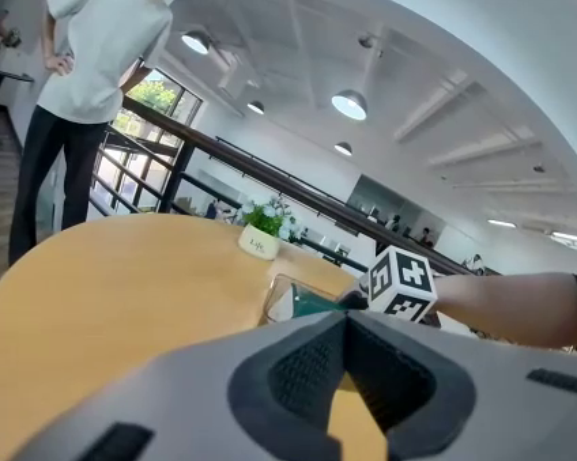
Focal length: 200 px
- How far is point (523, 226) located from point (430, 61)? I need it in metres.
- 4.64 m
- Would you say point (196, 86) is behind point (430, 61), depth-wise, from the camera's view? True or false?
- True
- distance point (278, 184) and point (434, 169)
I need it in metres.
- 5.14 m
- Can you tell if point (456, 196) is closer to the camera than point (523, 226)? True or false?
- False
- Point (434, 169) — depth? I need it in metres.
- 4.16 m
